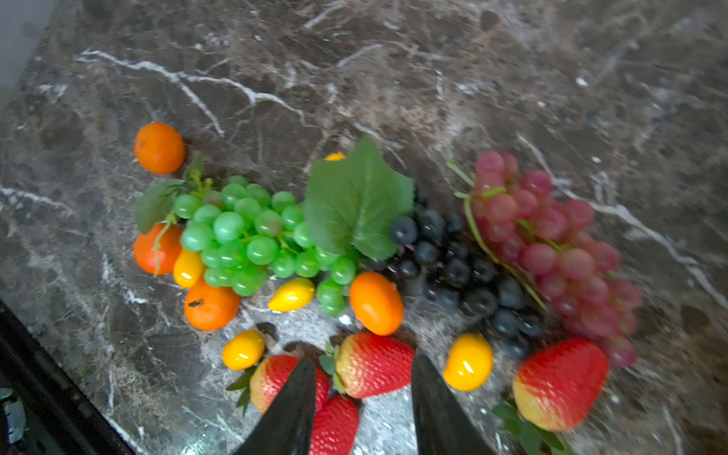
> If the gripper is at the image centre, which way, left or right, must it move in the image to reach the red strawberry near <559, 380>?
Right.
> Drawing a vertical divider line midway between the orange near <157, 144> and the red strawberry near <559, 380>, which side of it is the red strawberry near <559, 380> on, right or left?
Right.
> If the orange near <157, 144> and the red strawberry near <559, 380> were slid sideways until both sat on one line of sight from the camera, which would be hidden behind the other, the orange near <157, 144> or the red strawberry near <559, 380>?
The orange.
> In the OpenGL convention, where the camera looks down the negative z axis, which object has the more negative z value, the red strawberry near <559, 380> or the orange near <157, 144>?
The orange.
